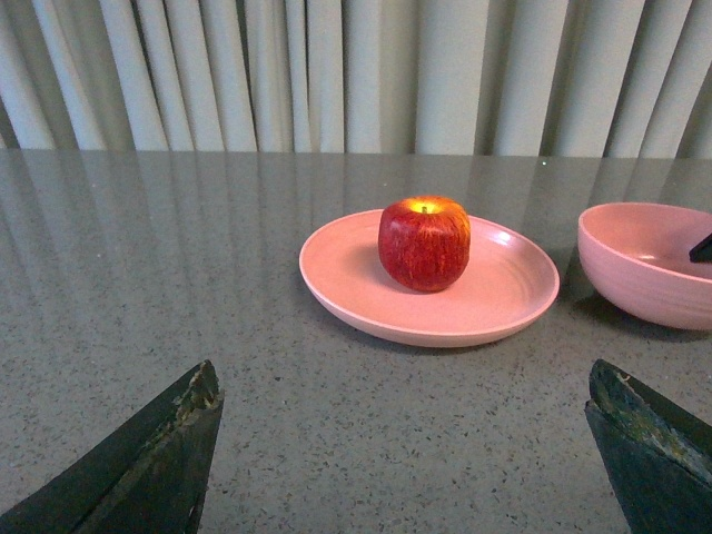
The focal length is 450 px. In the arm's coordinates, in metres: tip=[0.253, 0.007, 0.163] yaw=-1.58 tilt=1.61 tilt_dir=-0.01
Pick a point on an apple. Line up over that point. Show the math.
Apple: pixel (424, 230)
Where the gripper would land: below the image
Gap right in the image ≈ 0.040 m
Gap up in the image ≈ 0.206 m
Image right, in the arm's axes = (cos(yaw), sin(yaw)) = (cos(-1.58), sin(-1.58)) = (-0.009, -1.000)
Image up, in the arm's axes = (-sin(yaw), cos(yaw)) = (1.000, -0.009)
Move = gap right * image right + gap up * image up = 0.040 * (-0.009, -1.000) + 0.206 * (1.000, -0.009) = (0.206, -0.042) m
Goal = tip + move = (0.253, 0.007) + (0.206, -0.042) = (0.459, -0.035) m
Distance to move = sqrt(0.206^2 + (-0.042)^2) = 0.210 m
Already lined up (within 0.02 m)? 0.210 >= 0.02, so no
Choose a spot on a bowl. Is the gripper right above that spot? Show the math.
Bowl: pixel (634, 244)
Where the gripper would land: below the image
Gap right in the image ≈ 0.235 m
Gap up in the image ≈ 0.268 m
Image right, in the arm's axes = (cos(yaw), sin(yaw)) = (cos(-1.58), sin(-1.58)) = (-0.009, -1.000)
Image up, in the arm's axes = (-sin(yaw), cos(yaw)) = (1.000, -0.009)
Move = gap right * image right + gap up * image up = 0.235 * (-0.009, -1.000) + 0.268 * (1.000, -0.009) = (0.266, -0.237) m
Goal = tip + move = (0.253, 0.007) + (0.266, -0.237) = (0.519, -0.230) m
Distance to move = sqrt(0.266^2 + (-0.237)^2) = 0.356 m
Lined up (within 0.02 m)? 0.356 >= 0.02, so no
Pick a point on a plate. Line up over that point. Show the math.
Plate: pixel (507, 286)
Where the gripper would land: below the image
Gap right in the image ≈ 0.114 m
Gap up in the image ≈ 0.223 m
Image right, in the arm's axes = (cos(yaw), sin(yaw)) = (cos(-1.58), sin(-1.58)) = (-0.009, -1.000)
Image up, in the arm's axes = (-sin(yaw), cos(yaw)) = (1.000, -0.009)
Move = gap right * image right + gap up * image up = 0.114 * (-0.009, -1.000) + 0.223 * (1.000, -0.009) = (0.222, -0.116) m
Goal = tip + move = (0.253, 0.007) + (0.222, -0.116) = (0.475, -0.109) m
Distance to move = sqrt(0.222^2 + (-0.116)^2) = 0.250 m
Already lined up (within 0.02 m)? 0.250 >= 0.02, so no
